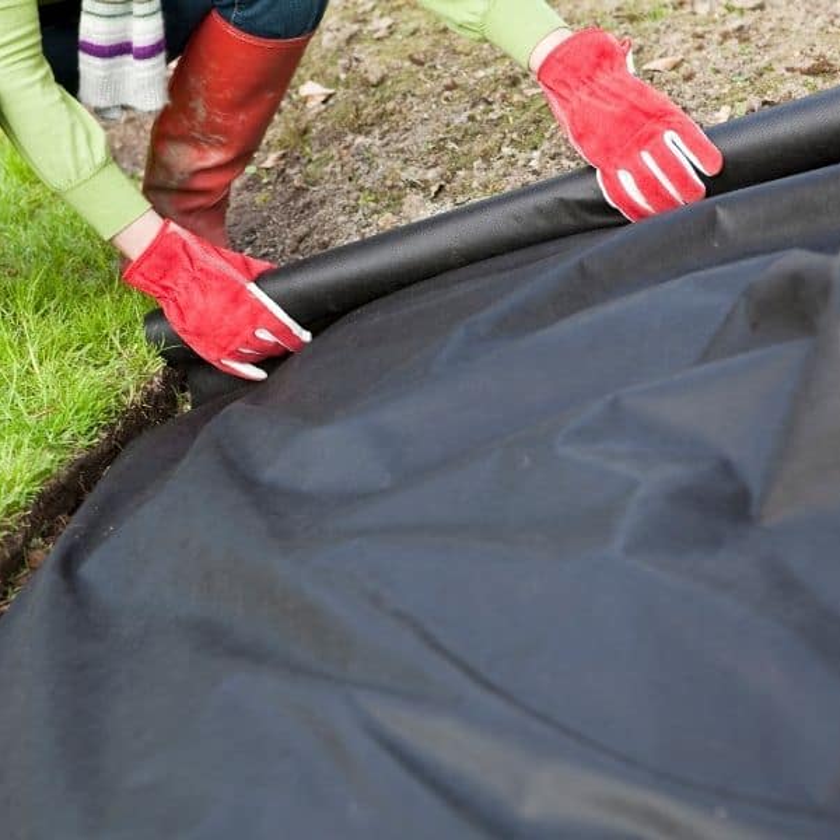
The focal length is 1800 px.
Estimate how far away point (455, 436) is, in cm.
164.1
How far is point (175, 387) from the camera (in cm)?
215.1
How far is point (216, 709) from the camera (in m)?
1.53
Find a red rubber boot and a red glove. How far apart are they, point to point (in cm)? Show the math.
Red rubber boot: at (216, 121), depth ≈ 221.2 cm
Red glove: at (626, 126), depth ≈ 189.0 cm
Offset across the image ≈ 45.7 cm
Depth offset = 221.2 - 189.0 = 32.2 cm
Distance = √(offset across the image² + depth offset²) = √(45.7² + 32.2²) = 55.9 cm
